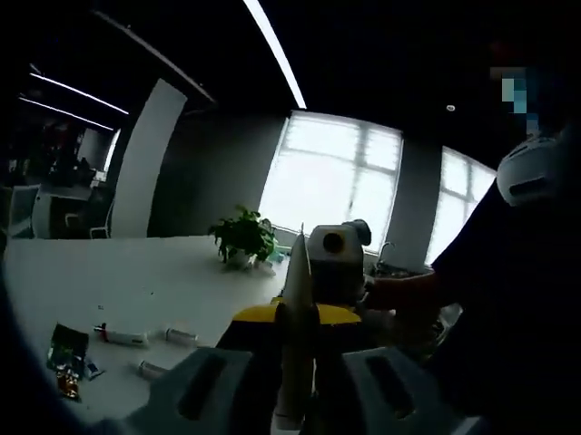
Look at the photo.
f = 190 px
[request] quick check: the surface at (152, 165) or the white table at (136, 281) closer to cam?
[reply] white table at (136, 281)
[request] Where along the depth axis is the potted plant at (243, 237), counting from the camera, in m? Number only.
[reply] 1.04
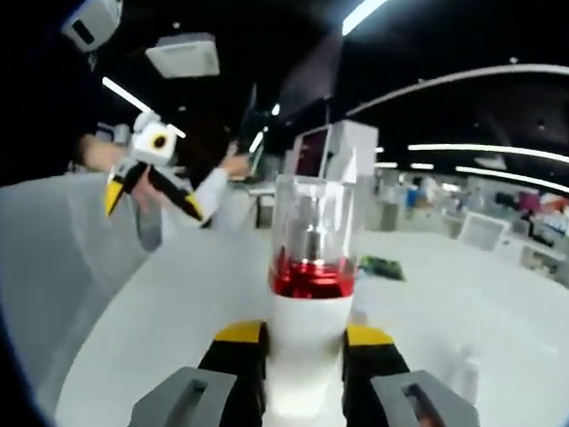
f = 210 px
[request] quick check: the surface at (157, 170) or the white pump bottle at (311, 316) closer to cam?
[reply] white pump bottle at (311, 316)
[request] Where along the depth axis is the surface at (447, 85), counting from the camera, in m? Number only.
[reply] 1.92
